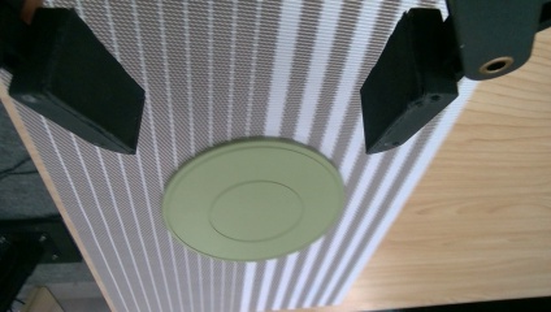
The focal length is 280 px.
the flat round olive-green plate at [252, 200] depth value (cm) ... 24
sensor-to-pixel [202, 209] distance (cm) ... 24
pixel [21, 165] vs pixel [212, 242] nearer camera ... pixel [212, 242]
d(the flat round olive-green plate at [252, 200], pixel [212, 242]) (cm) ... 7
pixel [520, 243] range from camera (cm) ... 38
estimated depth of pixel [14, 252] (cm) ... 113
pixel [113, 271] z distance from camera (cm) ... 29
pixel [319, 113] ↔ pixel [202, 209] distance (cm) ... 13
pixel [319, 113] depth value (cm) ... 20
